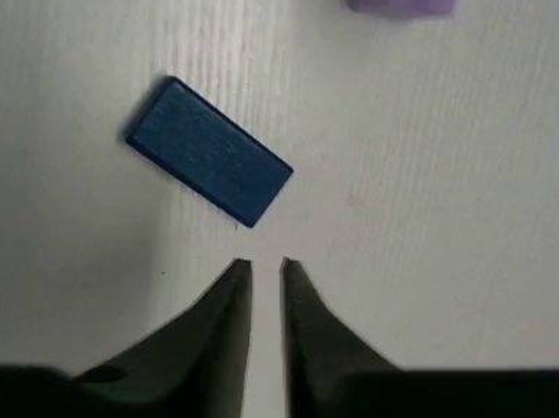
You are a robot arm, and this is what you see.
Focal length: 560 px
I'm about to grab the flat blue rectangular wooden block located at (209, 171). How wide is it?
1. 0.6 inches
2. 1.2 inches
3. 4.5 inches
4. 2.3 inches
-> 2
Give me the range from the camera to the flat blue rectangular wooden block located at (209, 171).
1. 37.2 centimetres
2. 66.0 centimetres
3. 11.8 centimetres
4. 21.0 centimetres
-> 4
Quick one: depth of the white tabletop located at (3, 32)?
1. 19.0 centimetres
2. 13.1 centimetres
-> 1
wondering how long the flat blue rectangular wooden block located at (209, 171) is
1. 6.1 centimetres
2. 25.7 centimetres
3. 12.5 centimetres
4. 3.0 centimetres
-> 1
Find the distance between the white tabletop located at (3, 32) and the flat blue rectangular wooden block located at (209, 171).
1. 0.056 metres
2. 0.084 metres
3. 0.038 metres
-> 2
